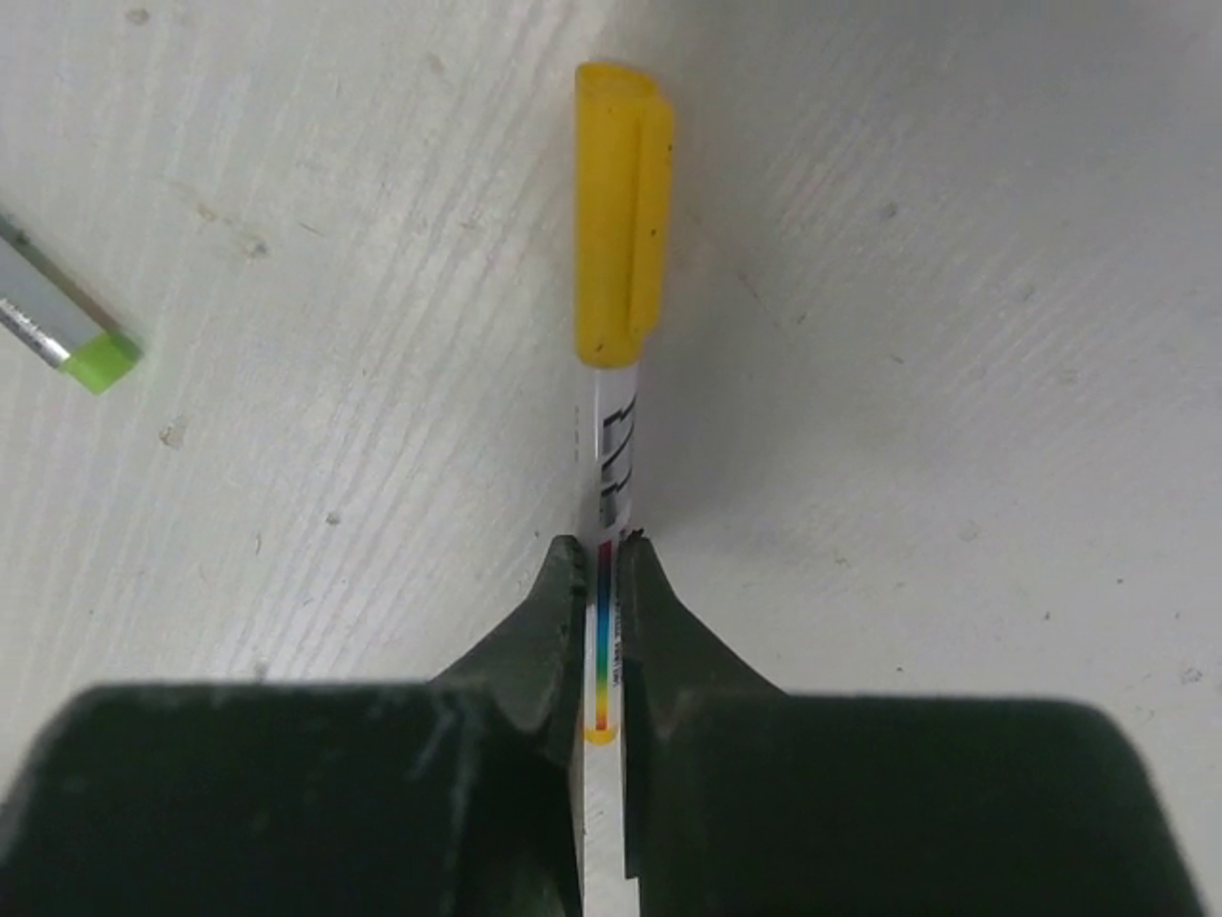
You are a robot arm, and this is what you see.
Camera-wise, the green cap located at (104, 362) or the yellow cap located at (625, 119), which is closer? The yellow cap
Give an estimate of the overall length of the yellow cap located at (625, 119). Roughly 4.4 cm
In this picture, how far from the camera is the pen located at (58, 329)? Roughly 12.9 cm
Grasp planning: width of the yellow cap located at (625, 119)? Roughly 1.4 cm
